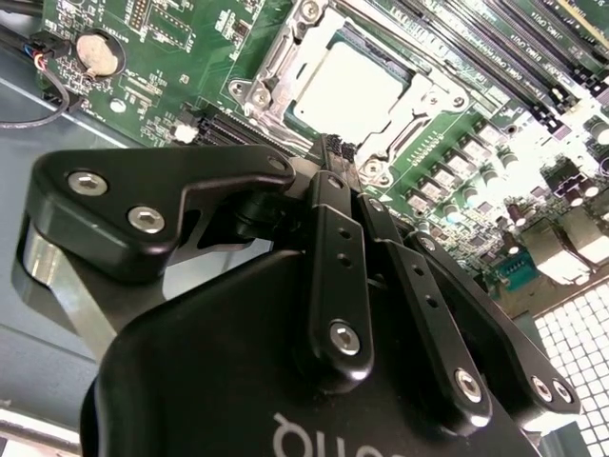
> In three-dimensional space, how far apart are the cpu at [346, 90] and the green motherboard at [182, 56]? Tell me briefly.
3 inches or so.
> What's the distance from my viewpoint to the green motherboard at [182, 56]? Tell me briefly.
Roughly 7 inches from the viewpoint.
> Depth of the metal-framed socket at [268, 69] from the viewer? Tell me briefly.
7 inches or so.
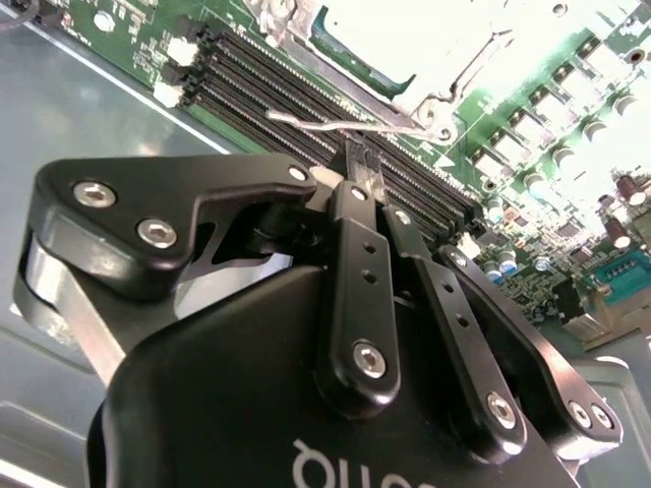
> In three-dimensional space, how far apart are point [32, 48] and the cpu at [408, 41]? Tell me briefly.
6 inches or so.
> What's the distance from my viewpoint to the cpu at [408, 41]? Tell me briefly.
Roughly 6 inches from the viewpoint.
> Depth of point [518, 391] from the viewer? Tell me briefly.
4 inches or so.
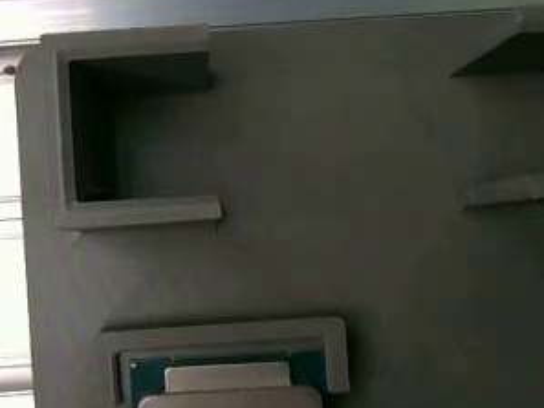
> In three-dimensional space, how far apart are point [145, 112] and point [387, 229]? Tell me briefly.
3 inches or so.
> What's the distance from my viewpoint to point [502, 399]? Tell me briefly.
Roughly 7 inches from the viewpoint.
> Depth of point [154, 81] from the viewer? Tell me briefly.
6 inches or so.
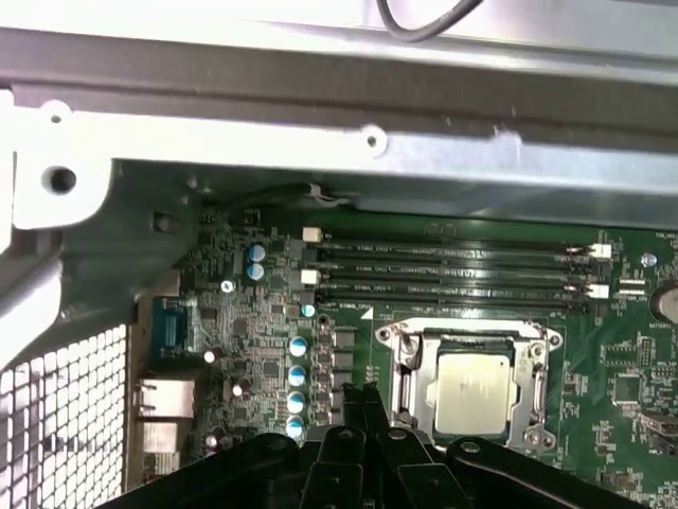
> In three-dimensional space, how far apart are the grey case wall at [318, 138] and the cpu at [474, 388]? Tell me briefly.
7 inches or so.
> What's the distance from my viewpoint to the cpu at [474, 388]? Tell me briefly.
Roughly 9 inches from the viewpoint.
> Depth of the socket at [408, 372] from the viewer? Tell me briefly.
9 inches or so.
